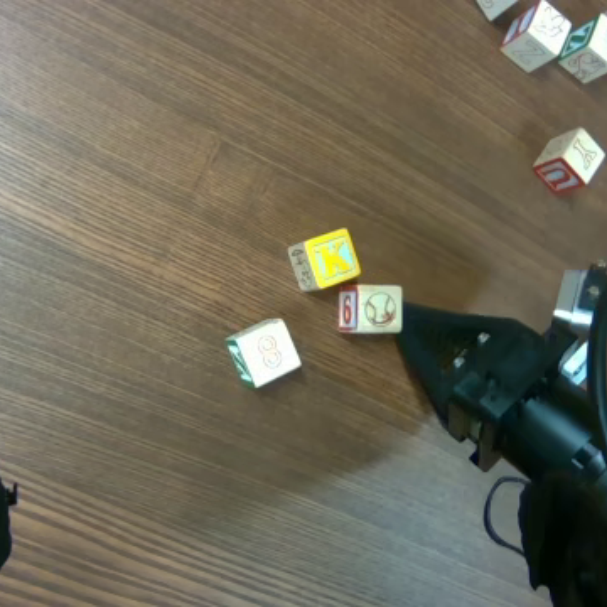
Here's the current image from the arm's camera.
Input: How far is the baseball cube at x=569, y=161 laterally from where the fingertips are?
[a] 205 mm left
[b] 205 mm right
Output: b
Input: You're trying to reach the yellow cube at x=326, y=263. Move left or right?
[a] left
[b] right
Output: b
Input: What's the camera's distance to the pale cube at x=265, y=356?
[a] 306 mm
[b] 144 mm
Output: a
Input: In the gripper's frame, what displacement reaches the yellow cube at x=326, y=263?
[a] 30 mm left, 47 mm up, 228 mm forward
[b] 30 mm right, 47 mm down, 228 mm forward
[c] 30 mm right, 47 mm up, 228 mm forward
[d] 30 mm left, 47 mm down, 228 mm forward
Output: b
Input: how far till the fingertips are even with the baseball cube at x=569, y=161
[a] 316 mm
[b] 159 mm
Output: a
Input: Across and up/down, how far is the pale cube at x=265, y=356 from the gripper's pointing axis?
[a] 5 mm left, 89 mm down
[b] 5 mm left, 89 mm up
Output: a
